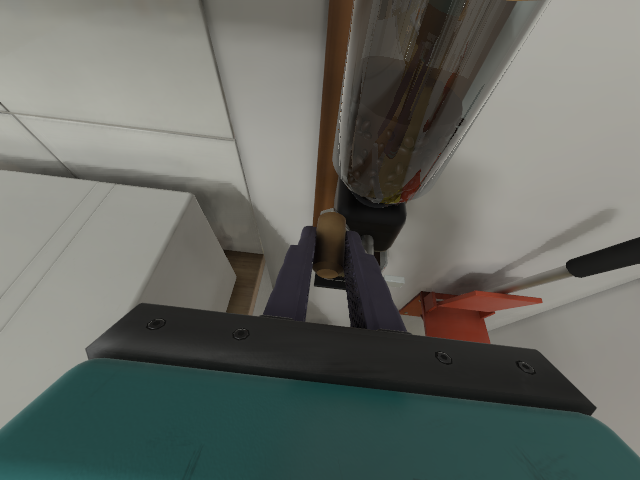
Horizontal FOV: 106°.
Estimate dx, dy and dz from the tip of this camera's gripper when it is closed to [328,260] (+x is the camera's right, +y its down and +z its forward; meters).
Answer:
(-0.002, 0.013, -0.034)

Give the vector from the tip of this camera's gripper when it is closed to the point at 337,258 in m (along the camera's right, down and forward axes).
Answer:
(0.005, 0.012, -0.031)

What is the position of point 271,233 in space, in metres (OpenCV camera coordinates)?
(-0.100, -0.013, 0.502)

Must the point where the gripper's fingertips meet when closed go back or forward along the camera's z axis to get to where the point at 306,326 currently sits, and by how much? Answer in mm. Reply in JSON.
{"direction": "back", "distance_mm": 133}

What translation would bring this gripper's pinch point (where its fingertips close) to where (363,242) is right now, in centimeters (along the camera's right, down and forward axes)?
(4.1, 0.1, 6.9)

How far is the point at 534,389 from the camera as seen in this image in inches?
2.51

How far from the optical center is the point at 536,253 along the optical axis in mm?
471

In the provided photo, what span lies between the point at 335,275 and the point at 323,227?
0.039 m

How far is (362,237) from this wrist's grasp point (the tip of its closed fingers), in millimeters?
84

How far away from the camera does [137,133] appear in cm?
32.3

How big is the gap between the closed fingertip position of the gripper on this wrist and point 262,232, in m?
0.321

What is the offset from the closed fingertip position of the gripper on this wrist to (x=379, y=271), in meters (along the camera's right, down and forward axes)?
(0.026, 0.017, -0.068)

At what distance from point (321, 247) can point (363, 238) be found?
0.360 feet

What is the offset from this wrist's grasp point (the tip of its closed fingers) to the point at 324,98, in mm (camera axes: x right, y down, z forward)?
(-4, -147, 42)

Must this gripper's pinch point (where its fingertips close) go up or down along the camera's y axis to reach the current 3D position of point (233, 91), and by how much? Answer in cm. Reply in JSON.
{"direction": "up", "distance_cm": 16.6}

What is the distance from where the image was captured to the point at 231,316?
7.6cm

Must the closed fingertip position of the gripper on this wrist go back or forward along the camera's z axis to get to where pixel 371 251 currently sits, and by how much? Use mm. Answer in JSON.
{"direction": "forward", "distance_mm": 62}

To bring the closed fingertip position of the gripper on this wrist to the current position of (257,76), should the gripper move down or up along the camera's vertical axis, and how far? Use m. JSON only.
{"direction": "up", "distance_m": 0.173}

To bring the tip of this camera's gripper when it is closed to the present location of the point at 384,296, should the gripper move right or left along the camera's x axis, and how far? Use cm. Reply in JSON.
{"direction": "right", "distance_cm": 2.3}

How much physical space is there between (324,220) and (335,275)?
4.5cm
